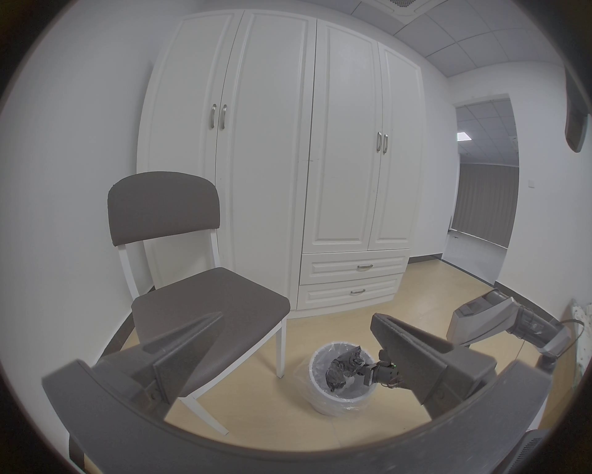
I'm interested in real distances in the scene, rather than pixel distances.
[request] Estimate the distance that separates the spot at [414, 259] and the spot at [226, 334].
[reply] 231.2 centimeters.
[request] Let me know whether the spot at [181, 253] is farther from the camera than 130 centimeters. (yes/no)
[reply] No.
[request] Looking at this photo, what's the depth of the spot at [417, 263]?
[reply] 183.5 centimeters.
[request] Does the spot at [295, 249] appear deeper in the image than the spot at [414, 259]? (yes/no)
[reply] No.
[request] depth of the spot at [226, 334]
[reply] 30.8 centimeters.
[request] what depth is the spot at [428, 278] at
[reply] 143.3 centimeters.
